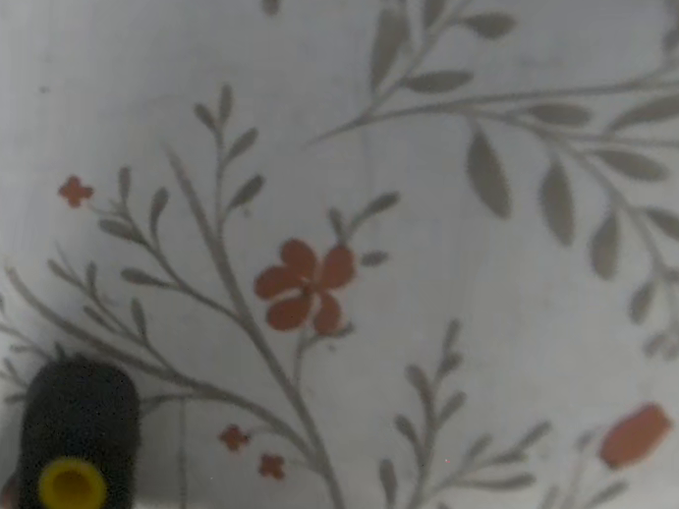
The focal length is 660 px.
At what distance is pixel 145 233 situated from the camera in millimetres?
86

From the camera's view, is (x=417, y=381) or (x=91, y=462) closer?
(x=91, y=462)

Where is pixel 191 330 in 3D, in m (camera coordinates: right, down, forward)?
(-0.021, 0.010, 0.092)

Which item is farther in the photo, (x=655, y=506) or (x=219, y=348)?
(x=655, y=506)

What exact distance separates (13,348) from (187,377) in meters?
0.025

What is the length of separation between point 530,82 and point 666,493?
5.8cm

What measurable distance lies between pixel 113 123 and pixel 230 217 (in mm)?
19

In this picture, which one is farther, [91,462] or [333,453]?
[333,453]

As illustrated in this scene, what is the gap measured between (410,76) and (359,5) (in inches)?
0.41

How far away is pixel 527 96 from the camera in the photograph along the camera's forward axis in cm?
9.3

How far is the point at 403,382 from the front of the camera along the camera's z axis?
0.332 ft

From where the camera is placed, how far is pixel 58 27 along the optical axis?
76 millimetres

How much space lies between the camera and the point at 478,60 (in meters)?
0.090

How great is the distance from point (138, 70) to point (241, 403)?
0.046 metres

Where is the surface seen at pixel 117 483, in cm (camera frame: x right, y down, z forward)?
(-2.8, 2.8, 8.2)

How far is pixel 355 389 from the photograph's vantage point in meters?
0.100

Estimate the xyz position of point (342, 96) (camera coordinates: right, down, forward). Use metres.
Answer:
(0.000, -0.019, 0.088)

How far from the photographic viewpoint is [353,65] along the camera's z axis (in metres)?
0.087

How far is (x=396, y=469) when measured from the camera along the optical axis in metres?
0.105

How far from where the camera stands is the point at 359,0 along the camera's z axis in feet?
0.278
